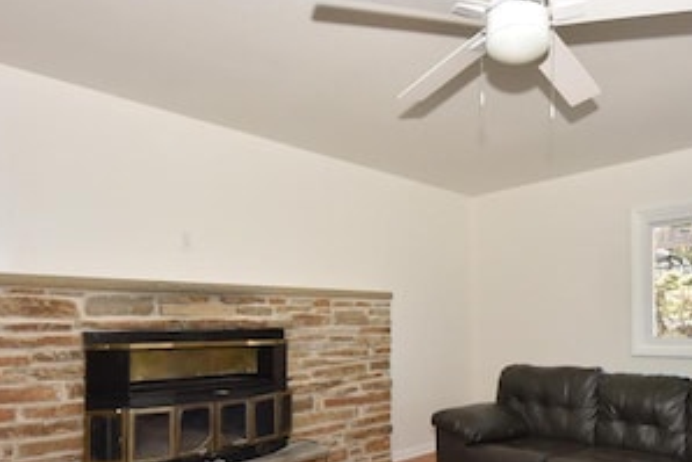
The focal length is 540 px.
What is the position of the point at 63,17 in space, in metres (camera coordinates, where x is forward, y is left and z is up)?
(2.76, 1.11, 0.85)

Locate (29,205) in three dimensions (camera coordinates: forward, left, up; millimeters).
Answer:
(3292, 1556, 78)

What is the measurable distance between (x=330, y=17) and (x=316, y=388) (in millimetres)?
2560

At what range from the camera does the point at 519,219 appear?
486 centimetres

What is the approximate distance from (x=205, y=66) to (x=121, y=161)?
876 millimetres

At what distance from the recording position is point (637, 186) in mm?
3931

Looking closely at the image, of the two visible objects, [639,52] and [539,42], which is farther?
[639,52]

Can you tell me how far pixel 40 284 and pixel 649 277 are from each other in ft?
12.8

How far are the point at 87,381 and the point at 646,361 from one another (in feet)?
12.1

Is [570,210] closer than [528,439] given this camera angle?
No

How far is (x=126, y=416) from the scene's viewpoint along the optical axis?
3115 mm

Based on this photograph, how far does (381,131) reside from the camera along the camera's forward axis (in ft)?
12.3

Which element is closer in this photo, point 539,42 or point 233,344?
point 539,42

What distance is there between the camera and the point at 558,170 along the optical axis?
4365mm

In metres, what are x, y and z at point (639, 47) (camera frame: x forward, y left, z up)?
(2.45, -1.41, 0.86)

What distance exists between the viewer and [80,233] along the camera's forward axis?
340cm

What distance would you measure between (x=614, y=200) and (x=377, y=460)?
2877 millimetres

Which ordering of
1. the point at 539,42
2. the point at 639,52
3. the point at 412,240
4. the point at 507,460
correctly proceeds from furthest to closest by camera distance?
the point at 412,240
the point at 507,460
the point at 639,52
the point at 539,42

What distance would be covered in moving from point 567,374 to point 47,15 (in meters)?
3.40

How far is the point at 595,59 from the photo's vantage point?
8.55 ft

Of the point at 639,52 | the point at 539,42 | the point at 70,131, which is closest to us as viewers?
the point at 539,42

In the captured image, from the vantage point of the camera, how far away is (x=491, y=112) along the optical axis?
3341mm

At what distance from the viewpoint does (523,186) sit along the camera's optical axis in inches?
191
